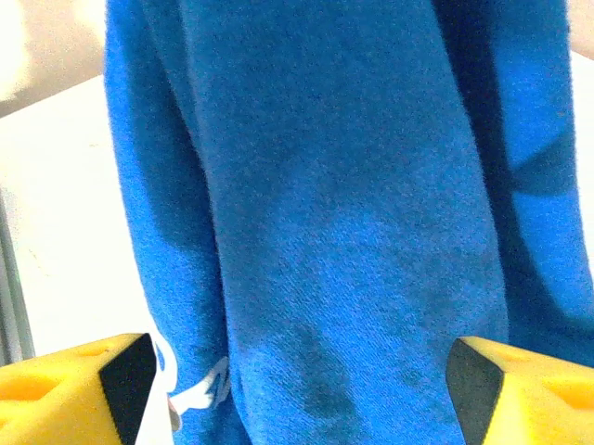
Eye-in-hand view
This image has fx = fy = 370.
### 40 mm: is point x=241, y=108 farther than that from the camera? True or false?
true

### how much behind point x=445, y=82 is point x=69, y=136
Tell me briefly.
384 mm behind.

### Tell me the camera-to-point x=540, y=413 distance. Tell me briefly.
Estimated at 60 mm.

